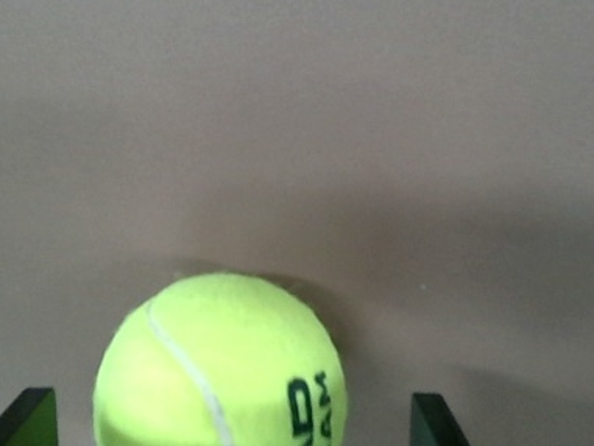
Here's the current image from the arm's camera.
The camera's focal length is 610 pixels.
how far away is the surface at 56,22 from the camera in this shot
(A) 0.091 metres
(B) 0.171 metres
B
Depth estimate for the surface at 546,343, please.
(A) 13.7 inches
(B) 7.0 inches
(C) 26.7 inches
B
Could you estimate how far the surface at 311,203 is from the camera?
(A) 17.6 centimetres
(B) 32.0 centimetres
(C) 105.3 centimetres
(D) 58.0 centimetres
A
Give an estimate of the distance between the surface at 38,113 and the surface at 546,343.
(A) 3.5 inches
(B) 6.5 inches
B
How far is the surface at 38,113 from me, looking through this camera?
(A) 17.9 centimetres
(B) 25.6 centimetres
A
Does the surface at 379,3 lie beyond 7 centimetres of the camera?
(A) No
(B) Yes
B
